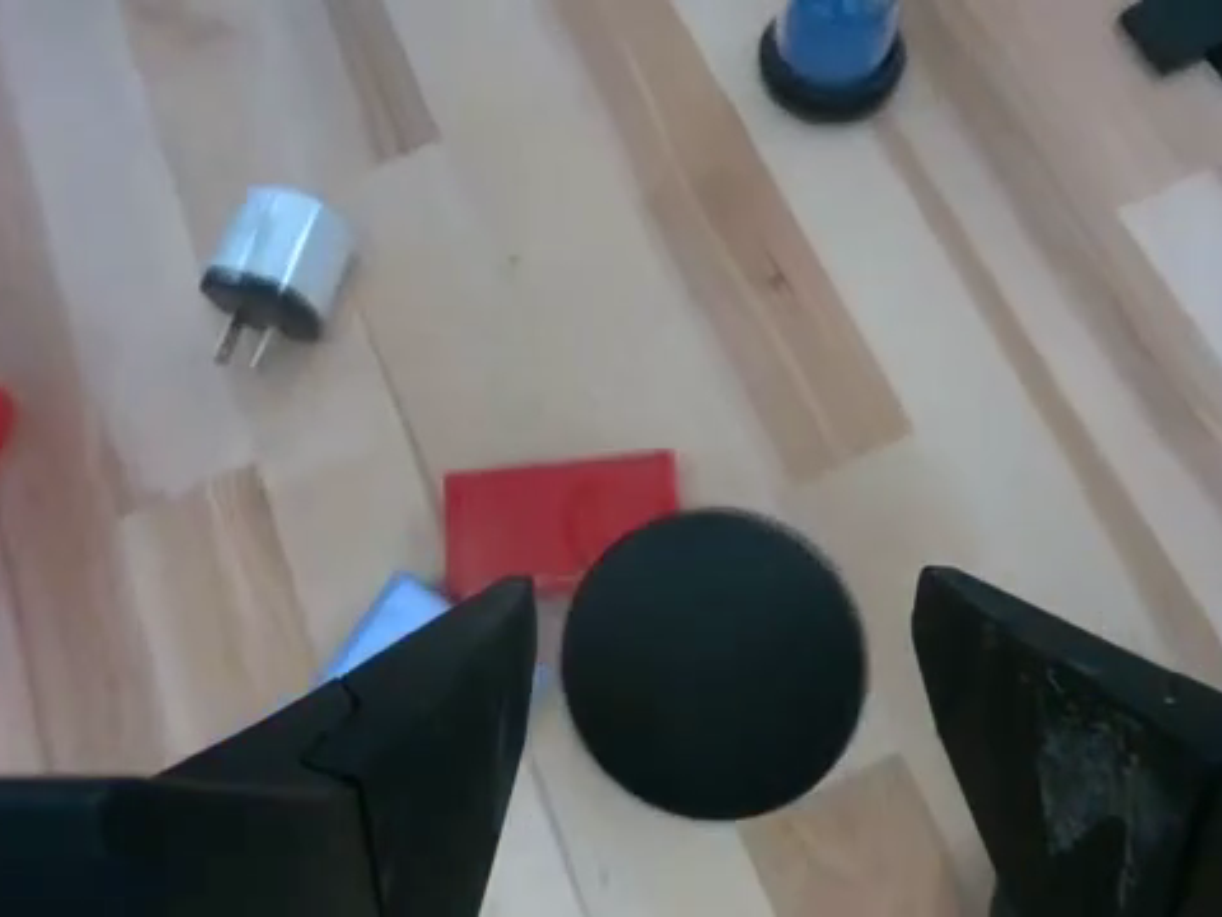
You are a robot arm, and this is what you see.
How far should the jaws open to grab the sand timer at <714, 666>? Use mm.
=> 45
Roughly how far is the sand timer at <714, 666> from the red block at <561, 520> in the actual scene? Use mm.
=> 99
Work out how far the red block at <561, 520> is from the camera's viewpoint. Use mm.
=> 214
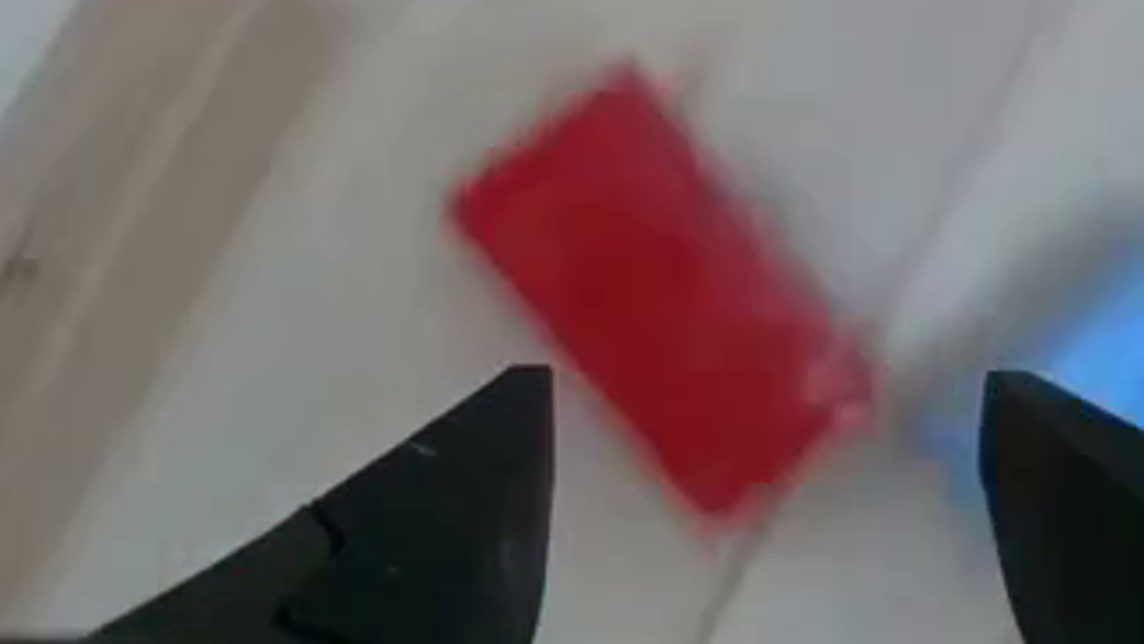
How far should the jaws open to grab the red block at <662, 292>? Use mm.
=> 34
Work out how far the red block at <662, 292> is from the camera's viewpoint. Use mm.
=> 162
